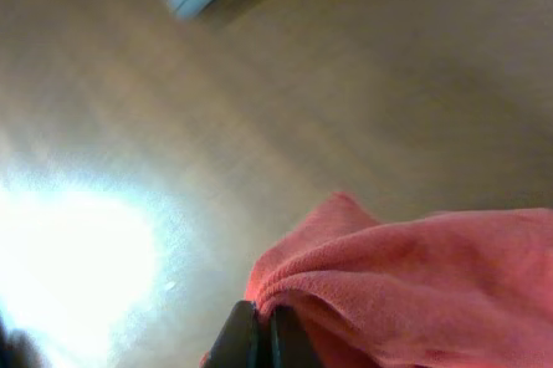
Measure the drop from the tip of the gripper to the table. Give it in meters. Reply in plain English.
The drop is 0.193 metres.
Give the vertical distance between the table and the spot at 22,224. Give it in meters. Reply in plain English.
It's 0.000 metres up.
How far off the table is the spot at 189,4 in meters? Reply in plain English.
It's 0.033 metres up.
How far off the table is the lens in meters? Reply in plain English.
The camera is at 0.286 metres.
